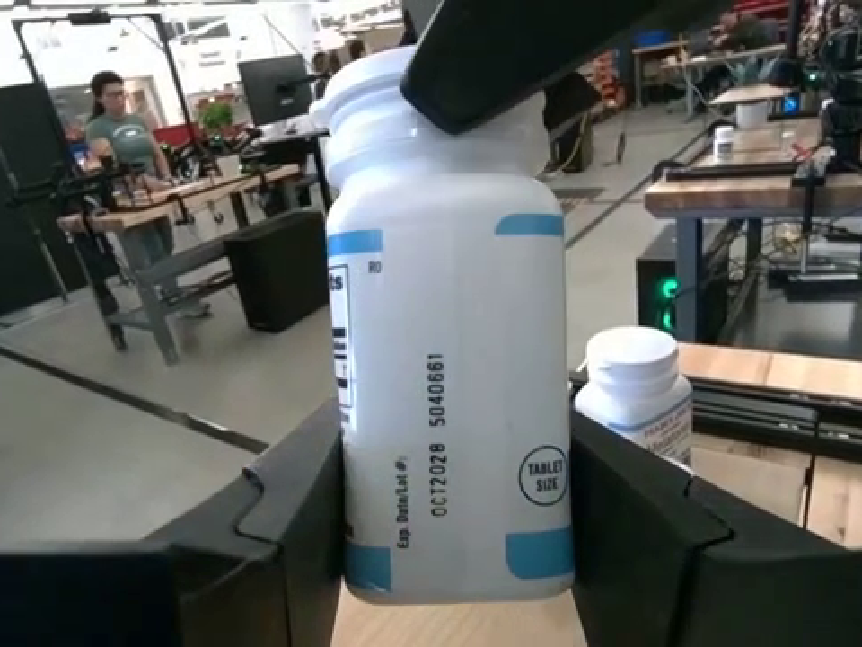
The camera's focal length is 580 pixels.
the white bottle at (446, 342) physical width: 0.03 m
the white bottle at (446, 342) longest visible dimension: 0.07 m
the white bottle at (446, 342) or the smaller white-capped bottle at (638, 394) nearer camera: The white bottle
